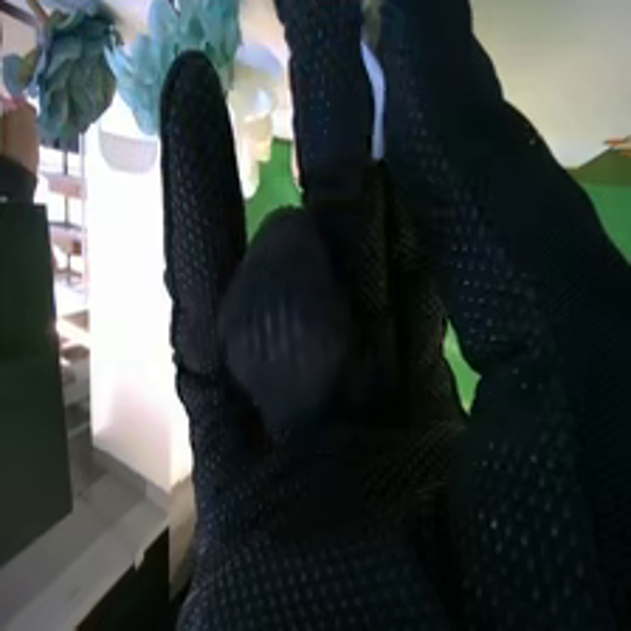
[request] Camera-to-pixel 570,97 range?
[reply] 16.5cm.
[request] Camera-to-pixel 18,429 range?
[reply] 58.5cm.
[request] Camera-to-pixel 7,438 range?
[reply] 57.2cm.
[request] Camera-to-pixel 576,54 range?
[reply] 13.6cm.
